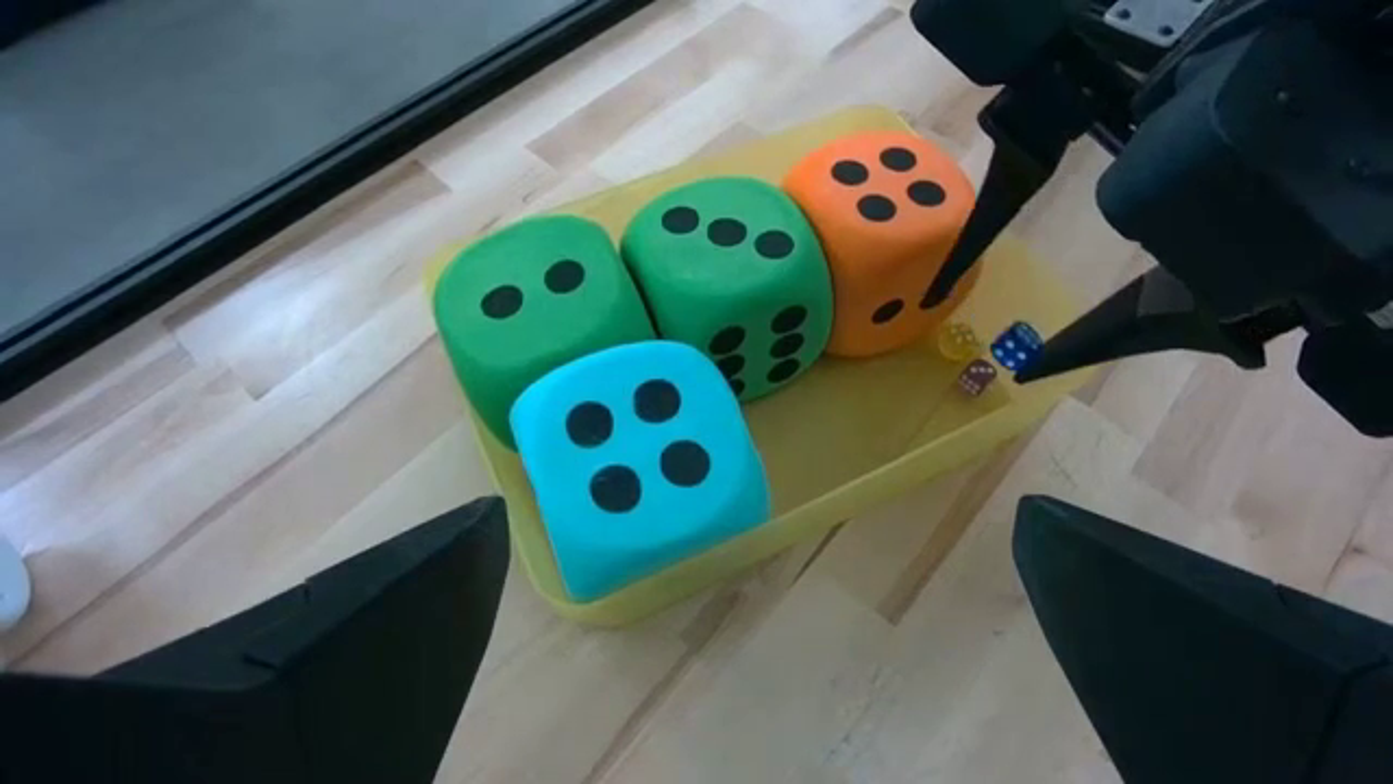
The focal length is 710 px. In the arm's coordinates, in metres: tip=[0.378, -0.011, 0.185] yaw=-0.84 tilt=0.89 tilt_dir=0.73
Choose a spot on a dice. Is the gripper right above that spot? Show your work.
Dice: pixel (723, 279)
Where the gripper would land: (729, 705)
Offset right in the picture ≈ -0.003 m
Offset up in the picture ≈ 0.151 m
Picture right, in the arm's axes = (cos(yaw), sin(yaw)) = (cos(-0.84), sin(-0.84)) = (0.667, -0.745)
Picture up, in the arm's axes = (-sin(yaw), cos(yaw)) = (0.745, 0.667)
Move = offset right * picture right + offset up * picture up = -0.003 * (0.667, -0.745) + 0.151 * (0.745, 0.667) = (0.110, 0.103) m
Goal = tip + move = (0.378, -0.011) + (0.110, 0.103) = (0.488, 0.092) m
Length of the move = sqrt(0.110^2 + 0.103^2) = 0.151 m
Lined up (within 0.02 m)? 0.151 >= 0.02, so no
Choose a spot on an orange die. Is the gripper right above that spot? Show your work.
Orange die: pixel (882, 210)
Where the gripper would land: (729, 705)
Offset right in the picture ≈ 0.068 m
Offset up in the picture ≈ 0.190 m
Picture right, in the arm's axes = (cos(yaw), sin(yaw)) = (cos(-0.84), sin(-0.84)) = (0.667, -0.745)
Picture up, in the arm's axes = (-sin(yaw), cos(yaw)) = (0.745, 0.667)
Move = offset right * picture right + offset up * picture up = 0.068 * (0.667, -0.745) + 0.190 * (0.745, 0.667) = (0.187, 0.076) m
Goal = tip + move = (0.378, -0.011) + (0.187, 0.076) = (0.565, 0.065) m
Length of the move = sqrt(0.187^2 + 0.076^2) = 0.202 m
Lined up (within 0.02 m)? 0.202 >= 0.02, so no
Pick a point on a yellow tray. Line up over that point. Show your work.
Yellow tray: pixel (871, 445)
Where the gripper would land: (729, 705)
Offset right in the picture ≈ 0.071 m
Offset up in the picture ≈ 0.116 m
Picture right, in the arm's axes = (cos(yaw), sin(yaw)) = (cos(-0.84), sin(-0.84)) = (0.667, -0.745)
Picture up, in the arm's axes = (-sin(yaw), cos(yaw)) = (0.745, 0.667)
Move = offset right * picture right + offset up * picture up = 0.071 * (0.667, -0.745) + 0.116 * (0.745, 0.667) = (0.134, 0.024) m
Goal = tip + move = (0.378, -0.011) + (0.134, 0.024) = (0.512, 0.013) m
Length of the move = sqrt(0.134^2 + 0.024^2) = 0.136 m
Lined up before moving (within 0.02 m)? 0.136 >= 0.02, so no
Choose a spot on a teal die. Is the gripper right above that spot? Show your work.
Teal die: pixel (636, 460)
Where the gripper would land: (729, 705)
Offset right in the picture ≈ -0.033 m
Offset up in the picture ≈ 0.066 m
Picture right, in the arm's axes = (cos(yaw), sin(yaw)) = (cos(-0.84), sin(-0.84)) = (0.667, -0.745)
Picture up, in the arm's axes = (-sin(yaw), cos(yaw)) = (0.745, 0.667)
Move = offset right * picture right + offset up * picture up = -0.033 * (0.667, -0.745) + 0.066 * (0.745, 0.667) = (0.027, 0.069) m
Goal = tip + move = (0.378, -0.011) + (0.027, 0.069) = (0.405, 0.058) m
Length of the move = sqrt(0.027^2 + 0.069^2) = 0.074 m
Lined up (within 0.02 m)? 0.074 >= 0.02, so no
